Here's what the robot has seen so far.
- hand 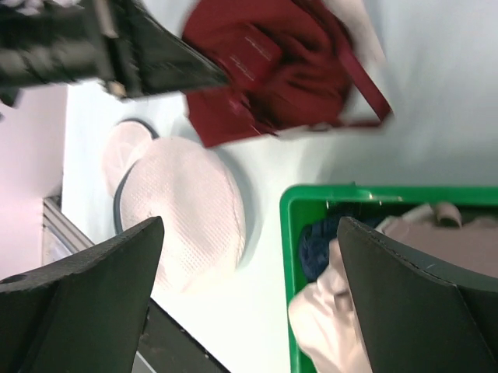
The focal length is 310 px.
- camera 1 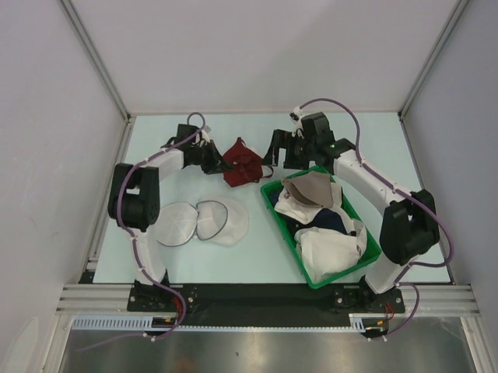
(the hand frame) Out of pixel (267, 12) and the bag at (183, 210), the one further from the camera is the bag at (183, 210).
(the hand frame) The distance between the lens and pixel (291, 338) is 28.2 cm.
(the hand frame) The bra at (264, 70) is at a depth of 25.4 cm.
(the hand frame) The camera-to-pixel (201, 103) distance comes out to 29.0 cm.
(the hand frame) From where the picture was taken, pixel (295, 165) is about 32.9 cm away.
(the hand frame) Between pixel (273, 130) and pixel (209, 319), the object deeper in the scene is pixel (209, 319).
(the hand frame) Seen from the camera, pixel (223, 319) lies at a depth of 41.8 cm.
